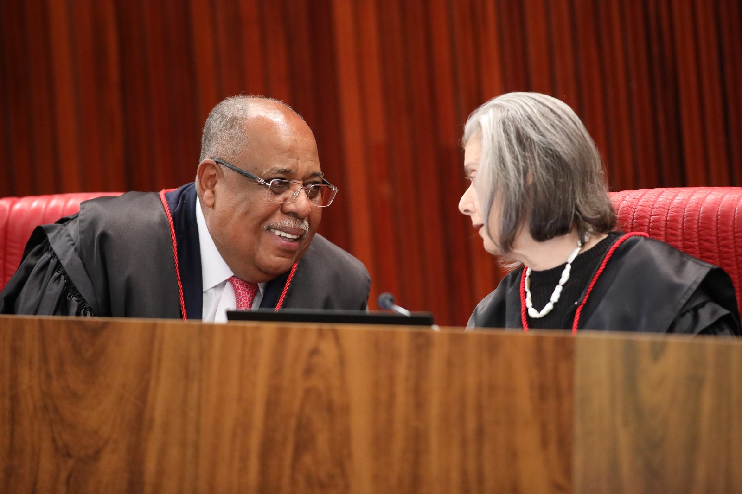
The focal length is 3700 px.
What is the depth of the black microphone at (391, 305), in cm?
432.1
